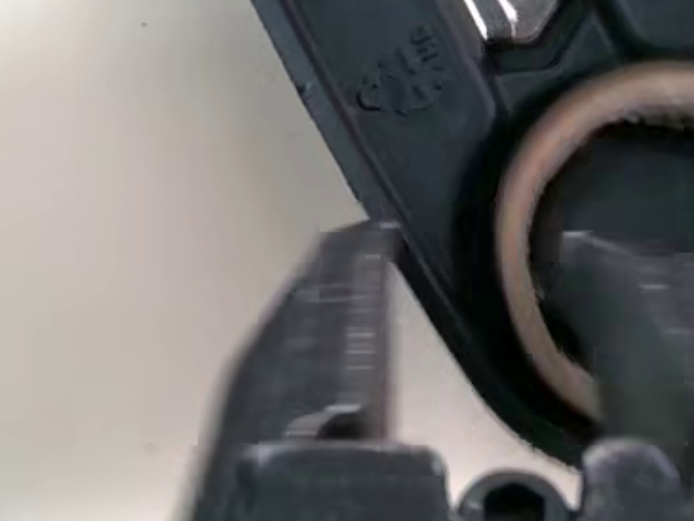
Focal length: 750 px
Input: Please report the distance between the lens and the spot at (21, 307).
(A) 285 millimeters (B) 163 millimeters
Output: (B)
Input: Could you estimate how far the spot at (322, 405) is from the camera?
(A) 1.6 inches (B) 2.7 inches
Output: (B)
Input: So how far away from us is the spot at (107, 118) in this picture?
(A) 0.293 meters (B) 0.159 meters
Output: (B)
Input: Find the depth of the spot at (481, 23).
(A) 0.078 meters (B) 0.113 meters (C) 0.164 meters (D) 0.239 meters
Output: (B)
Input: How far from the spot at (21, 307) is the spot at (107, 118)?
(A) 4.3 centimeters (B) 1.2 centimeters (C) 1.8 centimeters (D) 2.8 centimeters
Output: (A)
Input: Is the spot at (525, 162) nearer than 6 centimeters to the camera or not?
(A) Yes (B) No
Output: (B)
